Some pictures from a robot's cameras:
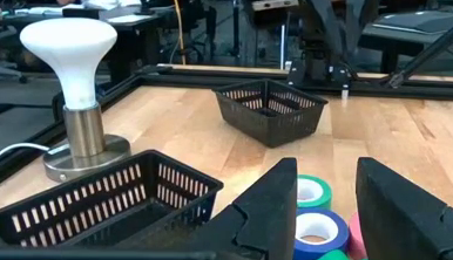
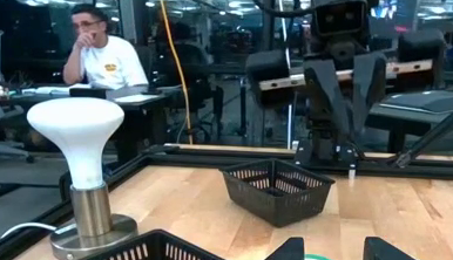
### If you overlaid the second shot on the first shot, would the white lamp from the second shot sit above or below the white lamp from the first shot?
below

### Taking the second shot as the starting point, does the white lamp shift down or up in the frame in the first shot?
up

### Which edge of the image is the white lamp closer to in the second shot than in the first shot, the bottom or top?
bottom

